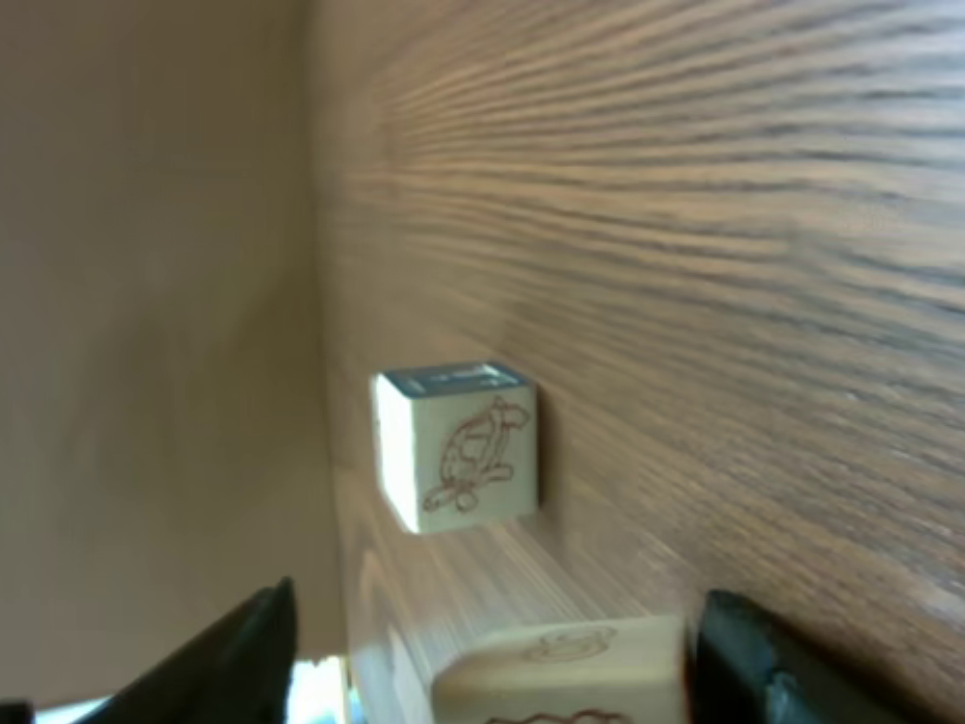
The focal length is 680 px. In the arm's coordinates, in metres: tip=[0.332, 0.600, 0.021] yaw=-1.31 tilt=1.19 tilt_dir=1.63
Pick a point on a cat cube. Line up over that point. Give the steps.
Cat cube: at (456, 408)
Spot straight below the gripper: (528, 613)
Offset right in the picture ~ -0.049 m
Offset up in the picture ~ 0.016 m
Picture right, in the arm's axes = (cos(yaw), sin(yaw)) = (cos(-1.31), sin(-1.31)) = (0.258, -0.966)
Picture up, in the arm's axes = (-sin(yaw), cos(yaw)) = (0.966, 0.258)
Move = offset right * picture right + offset up * picture up = -0.049 * (0.258, -0.966) + 0.016 * (0.966, 0.258) = (0.003, 0.051) m
New position = tip + move = (0.332, 0.600) + (0.003, 0.051) = (0.335, 0.651) m
Distance to move = sqrt(0.003**2 + 0.051**2) = 0.051 m
Lined up already (within 0.02 m)? 0.051 >= 0.02, so no
